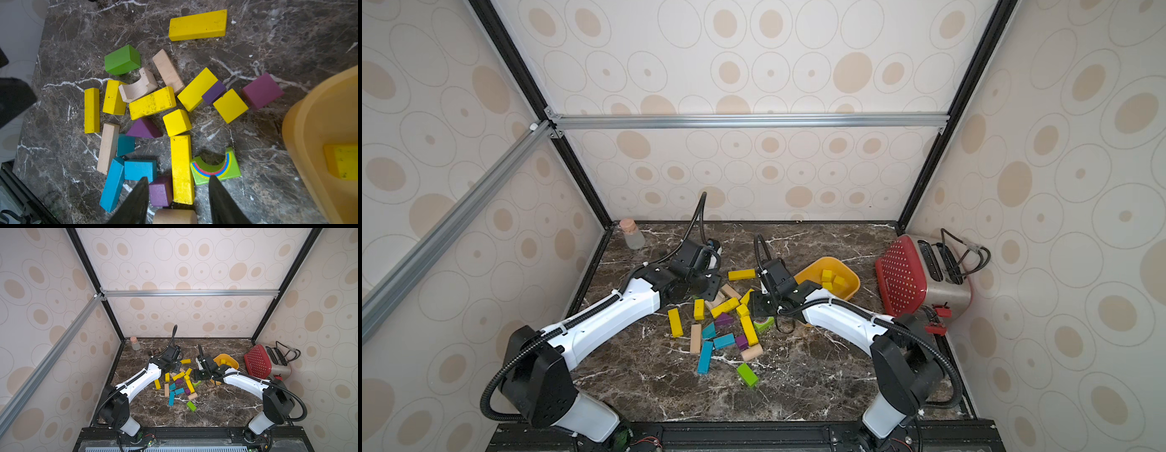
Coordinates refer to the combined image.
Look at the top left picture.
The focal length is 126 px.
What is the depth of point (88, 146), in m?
0.284
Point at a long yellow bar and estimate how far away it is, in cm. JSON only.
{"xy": [182, 168], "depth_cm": 18.6}
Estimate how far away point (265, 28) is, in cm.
17.3
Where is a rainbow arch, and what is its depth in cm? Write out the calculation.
Pixel: (214, 168)
Opposite edges: (192, 173), (237, 161)
Apparent span = √((237 − 192)² + (173 − 161)²) = 47 px
Physical span ≈ 5.8 cm
Depth = focal length × physical span ÷ apparent span = 126 × 5.8 ÷ 47 = 15.5 cm
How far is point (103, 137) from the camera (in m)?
0.249
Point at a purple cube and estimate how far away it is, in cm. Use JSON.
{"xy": [160, 191], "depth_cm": 18.1}
